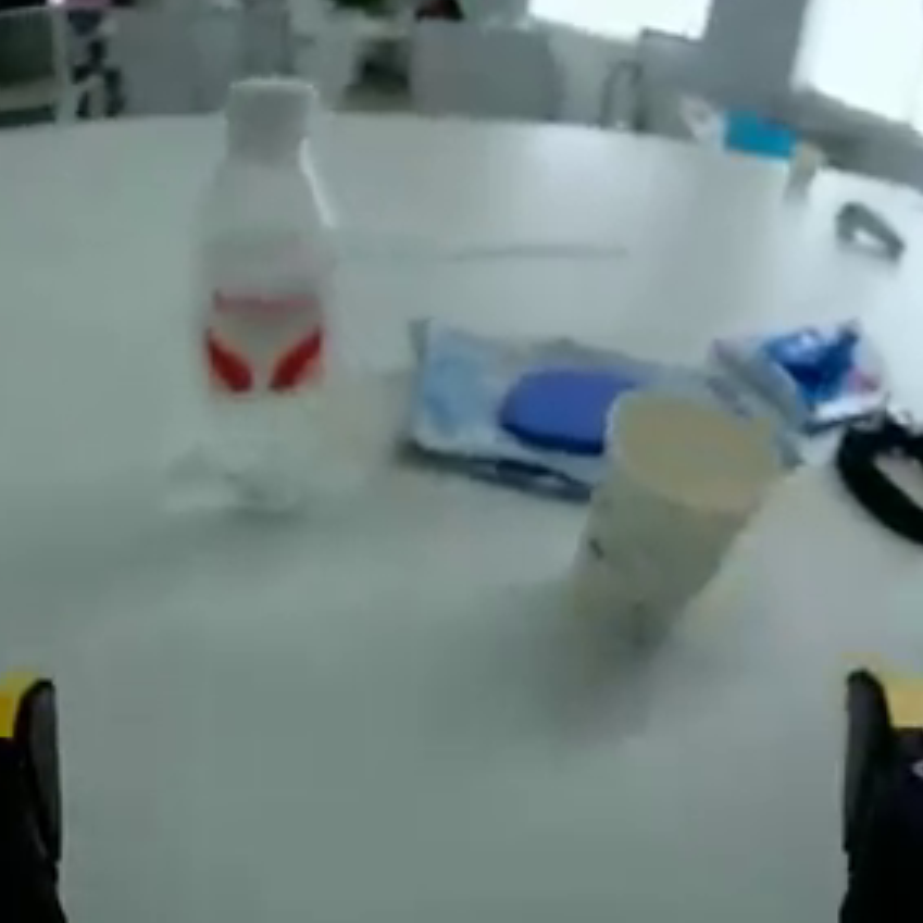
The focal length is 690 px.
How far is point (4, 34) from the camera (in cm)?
185.4
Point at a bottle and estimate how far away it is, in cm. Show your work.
Pixel: (269, 239)
Edge pixels: (201, 292), (328, 296)
Span in the image = √((328 − 201)² + (296 − 292)²) = 127 px
Real span ≈ 4.6 cm
Depth = focal length × real span ÷ span in the image = 690 × 4.6 ÷ 127 = 25.0 cm
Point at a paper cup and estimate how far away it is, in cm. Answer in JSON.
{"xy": [696, 468], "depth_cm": 23.3}
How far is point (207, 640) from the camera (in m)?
0.234
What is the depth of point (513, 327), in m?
0.475
